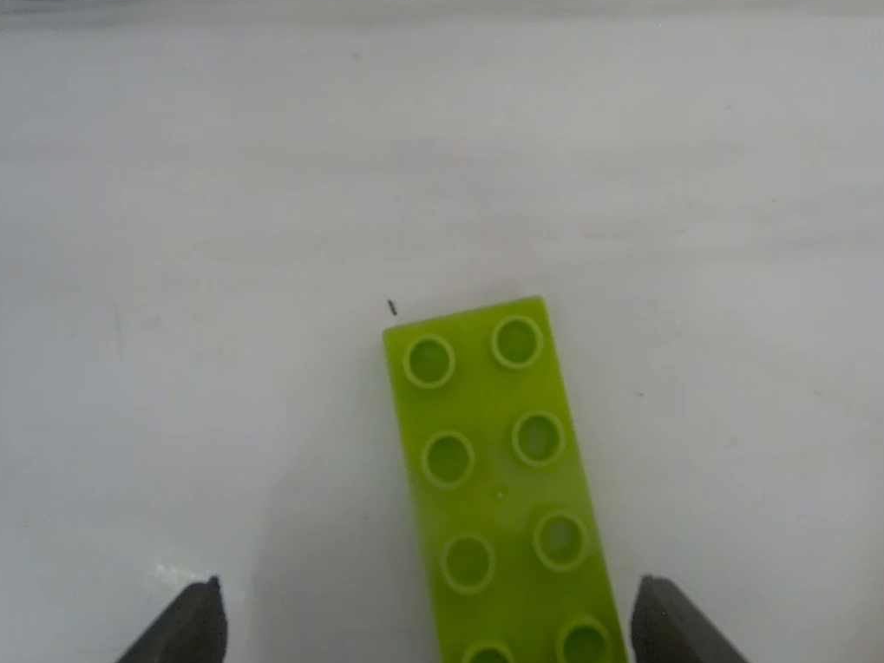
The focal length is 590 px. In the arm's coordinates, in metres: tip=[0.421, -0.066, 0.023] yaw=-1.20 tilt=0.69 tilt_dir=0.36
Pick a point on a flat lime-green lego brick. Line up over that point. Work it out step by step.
Flat lime-green lego brick: at (502, 508)
Going straight down, the gripper lands at: (432, 609)
Error right in the picture ≈ 0.012 m
Error up in the picture ≈ 0.015 m
Picture right, in the arm's axes = (cos(yaw), sin(yaw)) = (cos(-1.20), sin(-1.20)) = (0.362, -0.932)
Picture up, in the arm's axes = (-sin(yaw), cos(yaw)) = (0.932, 0.362)
Move = error right × picture right + error up × picture up = 0.012 × (0.362, -0.932) + 0.015 × (0.932, 0.362) = (0.018, -0.006) m
Goal = tip + move = (0.421, -0.066) + (0.018, -0.006) = (0.439, -0.072) m
Length of the move = √(0.018² + (-0.006)²) = 0.019 m
Lined up to begin with (within 0.02 m)? 0.019 < 0.02, so yes
